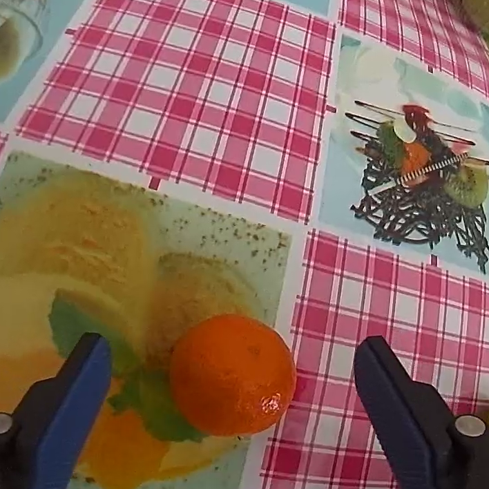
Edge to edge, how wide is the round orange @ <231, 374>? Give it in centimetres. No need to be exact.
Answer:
About 3 centimetres.
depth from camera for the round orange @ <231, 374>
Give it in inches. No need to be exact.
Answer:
About 4 inches.
